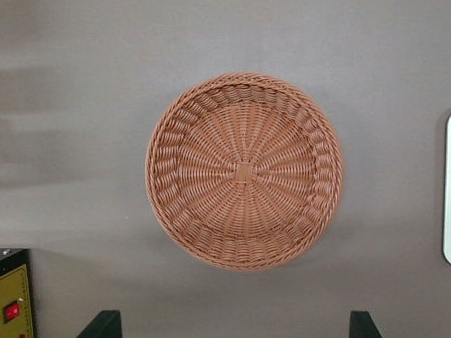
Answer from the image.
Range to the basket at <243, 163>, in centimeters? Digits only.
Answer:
61.5
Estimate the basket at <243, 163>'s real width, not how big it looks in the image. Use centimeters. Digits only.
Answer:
28.9
